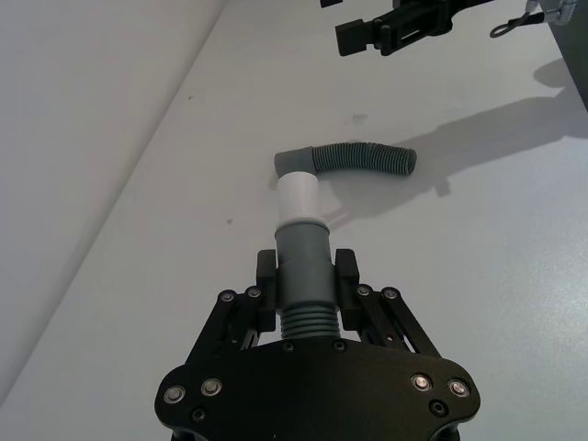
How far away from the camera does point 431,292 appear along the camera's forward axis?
25.1 cm

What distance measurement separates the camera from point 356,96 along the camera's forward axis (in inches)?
15.33

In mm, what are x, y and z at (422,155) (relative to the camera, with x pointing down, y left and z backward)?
(-59, -115, -323)

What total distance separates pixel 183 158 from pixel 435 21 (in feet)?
0.895

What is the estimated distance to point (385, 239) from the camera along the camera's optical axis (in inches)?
11.16

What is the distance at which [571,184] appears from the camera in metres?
0.272

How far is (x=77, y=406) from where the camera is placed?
25.2 centimetres

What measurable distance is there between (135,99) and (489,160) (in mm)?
385

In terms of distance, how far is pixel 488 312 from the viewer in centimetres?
23.4

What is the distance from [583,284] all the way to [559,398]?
77 mm

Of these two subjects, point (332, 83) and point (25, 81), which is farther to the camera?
point (332, 83)

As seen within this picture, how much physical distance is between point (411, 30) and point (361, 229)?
0.475 ft

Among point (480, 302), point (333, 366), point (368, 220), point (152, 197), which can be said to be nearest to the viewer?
point (333, 366)

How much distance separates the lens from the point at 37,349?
28.7 cm

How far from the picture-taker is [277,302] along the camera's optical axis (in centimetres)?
15.2

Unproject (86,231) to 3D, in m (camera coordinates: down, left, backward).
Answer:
(0.010, 0.209, -0.363)

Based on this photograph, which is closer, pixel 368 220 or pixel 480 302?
pixel 480 302

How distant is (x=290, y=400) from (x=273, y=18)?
0.564m

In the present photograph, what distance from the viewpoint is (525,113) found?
0.322 m

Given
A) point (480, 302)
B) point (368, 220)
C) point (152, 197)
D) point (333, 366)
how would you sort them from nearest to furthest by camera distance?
point (333, 366)
point (480, 302)
point (368, 220)
point (152, 197)

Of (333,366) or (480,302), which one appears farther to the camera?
(480,302)

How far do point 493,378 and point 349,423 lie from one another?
16.3 centimetres

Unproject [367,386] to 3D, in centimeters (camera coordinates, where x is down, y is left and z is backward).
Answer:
(4.7, -2.1, -10.3)
